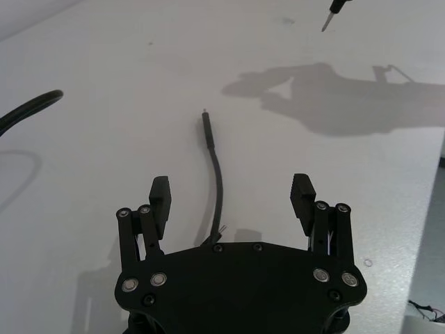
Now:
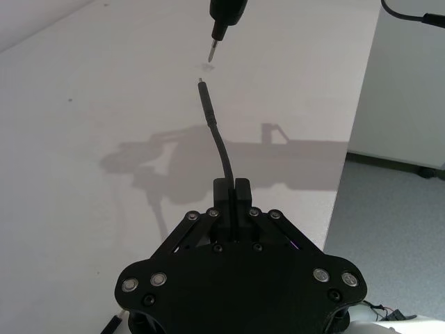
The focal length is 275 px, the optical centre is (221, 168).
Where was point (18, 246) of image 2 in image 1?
[97, 180]
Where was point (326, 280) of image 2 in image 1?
on the gripper
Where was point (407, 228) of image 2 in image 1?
out of view
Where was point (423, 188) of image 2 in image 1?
out of view
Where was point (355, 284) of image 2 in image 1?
on the gripper
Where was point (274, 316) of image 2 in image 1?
on the gripper
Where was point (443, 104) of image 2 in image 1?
out of view
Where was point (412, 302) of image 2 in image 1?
out of view
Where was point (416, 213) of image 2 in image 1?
out of view
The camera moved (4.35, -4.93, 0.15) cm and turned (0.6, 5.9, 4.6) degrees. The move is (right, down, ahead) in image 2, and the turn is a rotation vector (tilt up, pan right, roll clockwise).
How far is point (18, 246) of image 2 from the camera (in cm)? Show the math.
Same point in image 1: (97, 180)
Lens distortion: small
Corrected for the turn = (97, 180) rotated by (-0.6, -5.9, -4.6) degrees = (63, 195)
Shift in y = 195 − 246 = -51 px
Pixels from centre = 195 − 168 = 27 px
Depth = (focal length × move down − pixels from centre × move ahead) / shift = (275 × (-4.93) − 27 × 0.15) / (-51) = (-1355.75 − 4.05) / (-51) = -1359.8 / (-51) = 26.7 cm
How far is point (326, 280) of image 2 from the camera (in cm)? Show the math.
Same point in image 1: it moves with the camera, so can't triangulate
Estimated depth ≈ 10.4 cm
